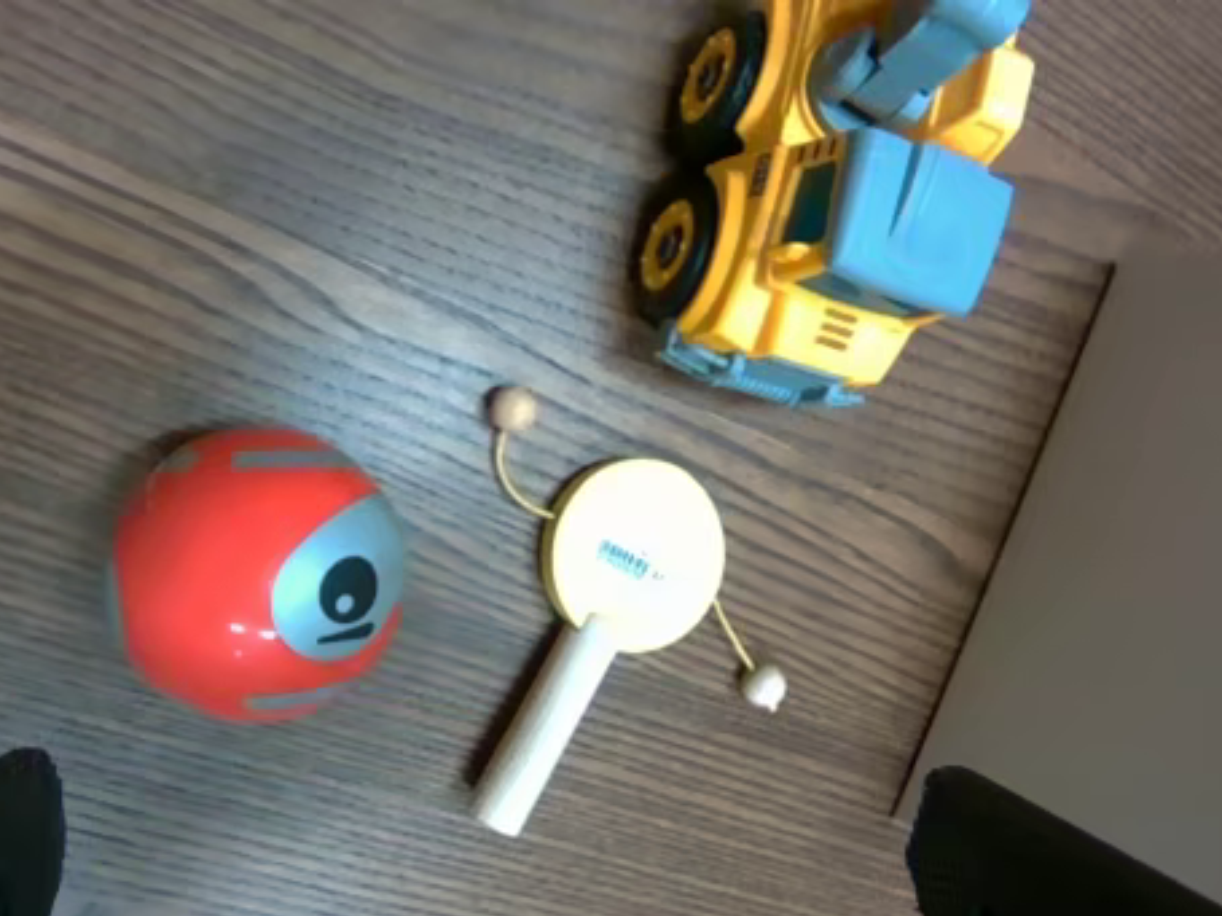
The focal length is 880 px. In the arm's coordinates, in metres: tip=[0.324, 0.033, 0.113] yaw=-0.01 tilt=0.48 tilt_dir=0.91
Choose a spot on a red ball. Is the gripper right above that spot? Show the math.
Red ball: at (259, 549)
Spot straight below the gripper: (373, 633)
Gap right in the picture ≈ -0.021 m
Gap up in the picture ≈ 0.017 m
Picture right, in the arm's axes = (cos(yaw), sin(yaw)) = (cos(-0.01), sin(-0.01)) = (1.000, -0.010)
Picture up, in the arm's axes = (-sin(yaw), cos(yaw)) = (0.010, 1.000)
Move = gap right × picture right + gap up × picture up = -0.021 × (1.000, -0.010) + 0.017 × (0.010, 1.000) = (-0.021, 0.017) m
Target = tip + move = (0.324, 0.033) + (-0.021, 0.017) = (0.303, 0.050) m
Distance to move = √((-0.021)² + 0.017²) = 0.027 m
Lined up (within 0.02 m)? 0.027 ≥ 0.02, so no
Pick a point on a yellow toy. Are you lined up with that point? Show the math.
Yellow toy: at (820, 243)
Spot straight below the gripper: (373, 633)
Gap right in the picture ≈ 0.089 m
Gap up in the picture ≈ 0.076 m
Picture right, in the arm's axes = (cos(yaw), sin(yaw)) = (cos(-0.01), sin(-0.01)) = (1.000, -0.010)
Picture up, in the arm's axes = (-sin(yaw), cos(yaw)) = (0.010, 1.000)
Move = gap right × picture right + gap up × picture up = 0.089 × (1.000, -0.010) + 0.076 × (0.010, 1.000) = (0.090, 0.075) m
Target = tip + move = (0.324, 0.033) + (0.090, 0.075) = (0.414, 0.108) m
Distance to move = √(0.090² + 0.075²) = 0.117 m
Lined up (within 0.02 m)? 0.117 ≥ 0.02, so no
